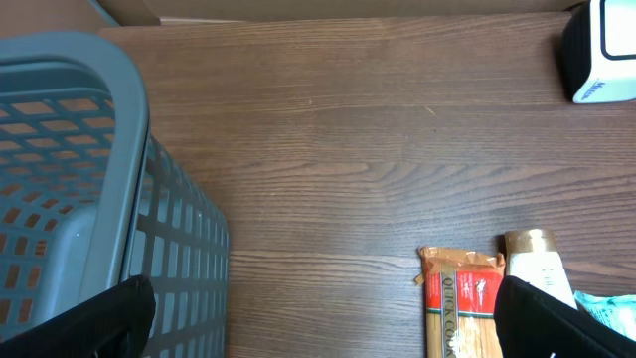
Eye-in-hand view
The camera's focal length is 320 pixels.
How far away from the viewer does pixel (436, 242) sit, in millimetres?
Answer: 402 millimetres
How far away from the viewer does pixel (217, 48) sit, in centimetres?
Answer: 53.2 centimetres
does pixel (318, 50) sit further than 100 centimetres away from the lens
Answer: no
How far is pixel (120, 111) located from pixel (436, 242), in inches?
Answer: 14.2 inches
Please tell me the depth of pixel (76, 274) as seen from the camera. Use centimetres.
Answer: 39.6 centimetres
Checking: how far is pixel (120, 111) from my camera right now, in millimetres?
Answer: 166 millimetres
